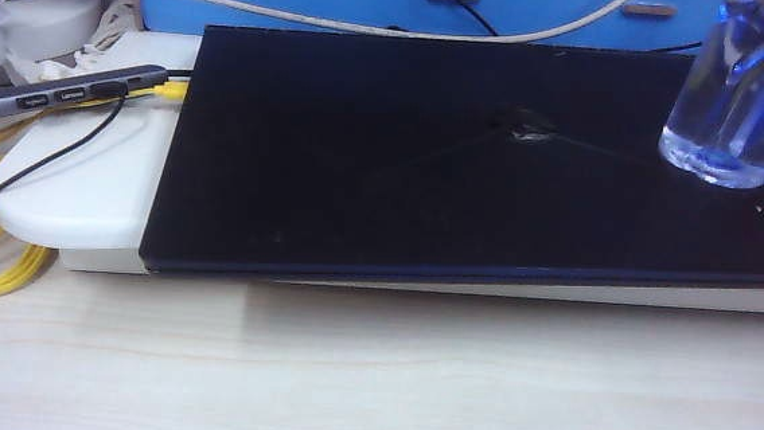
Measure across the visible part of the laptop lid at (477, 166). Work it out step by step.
Real span ≈ 25.4 cm
Edge pixels: (171, 147), (704, 181)
Span in the image = √((704 − 171)² + (181 − 147)²) = 534 px
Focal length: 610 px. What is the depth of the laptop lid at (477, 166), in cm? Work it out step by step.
Distance = focal length × real span / span in the image = 610 × 25.4 / 534 = 29.0 cm
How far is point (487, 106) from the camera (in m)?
0.34
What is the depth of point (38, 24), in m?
0.50
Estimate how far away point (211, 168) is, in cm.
27.0
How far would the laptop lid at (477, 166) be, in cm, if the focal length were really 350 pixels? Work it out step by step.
Distance = focal length × real span / span in the image = 350 × 25.4 / 534 = 16.6 cm
